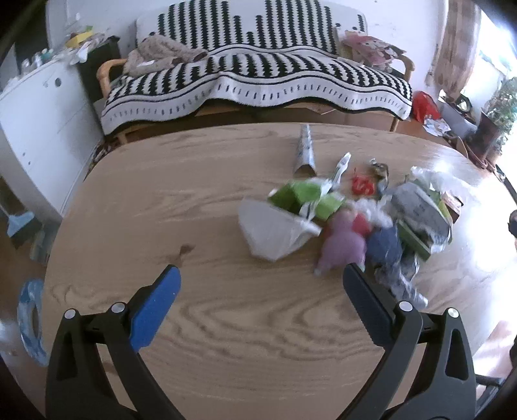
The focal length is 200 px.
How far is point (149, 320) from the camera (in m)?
0.066
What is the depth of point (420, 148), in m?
0.379
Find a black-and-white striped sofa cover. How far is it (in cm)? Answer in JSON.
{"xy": [262, 67], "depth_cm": 66.9}
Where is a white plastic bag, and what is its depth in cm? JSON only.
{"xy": [273, 232], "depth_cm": 17.9}
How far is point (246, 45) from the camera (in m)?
0.884
